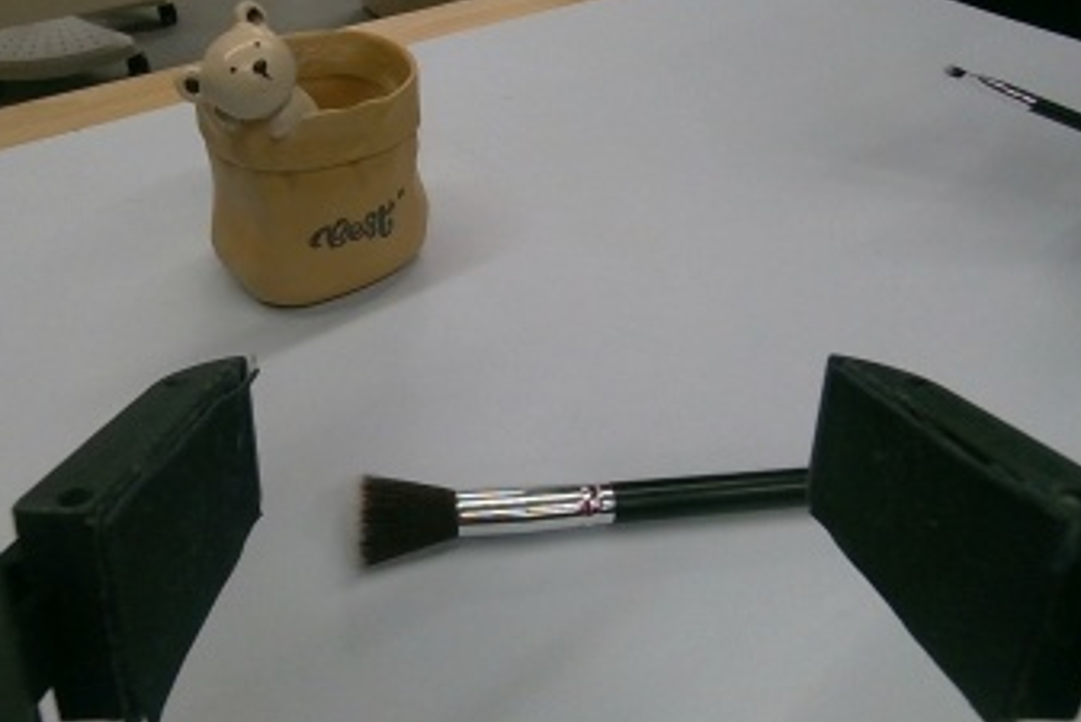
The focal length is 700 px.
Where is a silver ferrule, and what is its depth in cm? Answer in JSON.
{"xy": [498, 511], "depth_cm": 20.1}
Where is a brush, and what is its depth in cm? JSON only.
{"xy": [418, 515], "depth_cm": 19.6}
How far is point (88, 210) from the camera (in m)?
0.314
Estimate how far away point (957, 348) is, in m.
0.263
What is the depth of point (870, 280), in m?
0.290
